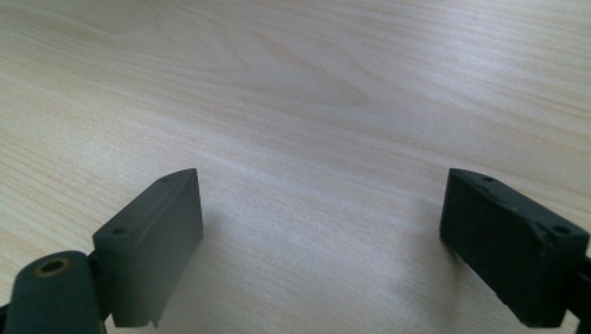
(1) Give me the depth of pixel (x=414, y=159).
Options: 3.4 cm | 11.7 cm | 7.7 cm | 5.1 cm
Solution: 11.7 cm
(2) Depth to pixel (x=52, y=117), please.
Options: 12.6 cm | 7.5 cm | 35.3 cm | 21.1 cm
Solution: 12.6 cm
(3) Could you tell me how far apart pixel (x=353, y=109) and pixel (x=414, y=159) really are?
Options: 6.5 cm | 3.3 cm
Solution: 3.3 cm
